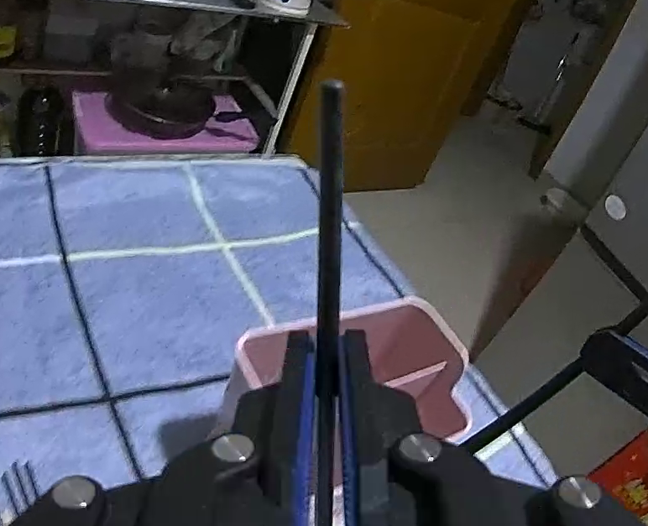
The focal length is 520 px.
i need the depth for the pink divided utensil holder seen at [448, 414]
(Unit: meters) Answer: Roughly 0.347 meters.
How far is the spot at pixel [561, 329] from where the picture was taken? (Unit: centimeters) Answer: Depth: 121.9 centimeters.
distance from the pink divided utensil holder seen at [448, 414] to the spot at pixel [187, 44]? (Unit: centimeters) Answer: Roughly 144.9 centimeters.
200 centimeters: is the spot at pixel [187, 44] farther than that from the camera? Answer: No
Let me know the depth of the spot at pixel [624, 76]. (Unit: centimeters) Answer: The camera is 242.4 centimeters from the spot at pixel [624, 76].
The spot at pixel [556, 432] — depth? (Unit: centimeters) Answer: The camera is 130.0 centimeters from the spot at pixel [556, 432].
